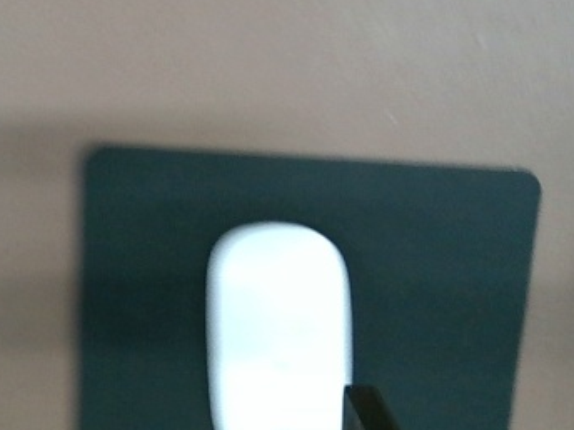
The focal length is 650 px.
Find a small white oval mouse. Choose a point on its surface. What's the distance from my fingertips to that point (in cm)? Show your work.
Where the fingertips would meet: at (154, 399), depth ≈ 16.4 cm
Small white oval mouse: at (277, 337), depth ≈ 27.7 cm
Ahead = object depth - fingertip depth = 27.7 - 16.4 = 11.3 cm
Right of the fingertips ≈ 4.6 cm
Down from the fingertips ≈ 1.6 cm
Total distance = √(ahead² + right² + down²) = √(11.3² + 4.6² + 1.6²) = 12.3 cm
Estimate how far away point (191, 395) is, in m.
0.310
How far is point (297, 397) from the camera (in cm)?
28.1
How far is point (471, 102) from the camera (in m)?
0.280
